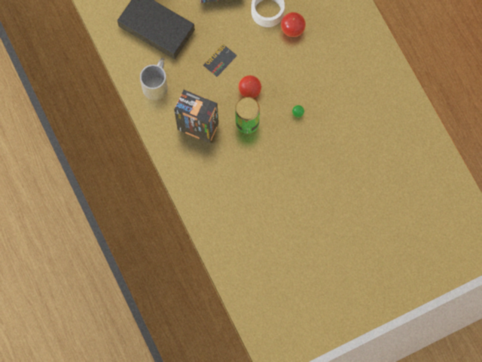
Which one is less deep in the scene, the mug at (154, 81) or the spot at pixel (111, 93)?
the mug at (154, 81)
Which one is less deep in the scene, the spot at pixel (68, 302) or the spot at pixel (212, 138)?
the spot at pixel (212, 138)
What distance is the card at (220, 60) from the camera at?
3.70 metres
